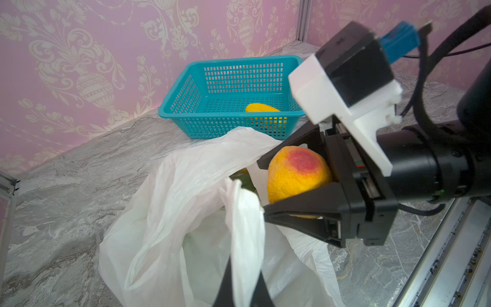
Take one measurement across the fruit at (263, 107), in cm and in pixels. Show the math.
Actual span: about 7.5 cm
Opposite edges: (245, 107), (273, 107)
Apparent span = 273 - 245 = 28 px
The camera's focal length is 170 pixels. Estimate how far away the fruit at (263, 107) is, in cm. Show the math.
Distance from the camera = focal length * actual span / apparent span = 170 * 7.5 / 28 = 45.5 cm
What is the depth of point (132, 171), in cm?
43.8
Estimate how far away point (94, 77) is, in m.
0.486
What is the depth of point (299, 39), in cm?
87.0
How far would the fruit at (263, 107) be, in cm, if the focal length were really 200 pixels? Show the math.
Distance from the camera = focal length * actual span / apparent span = 200 * 7.5 / 28 = 53.6 cm
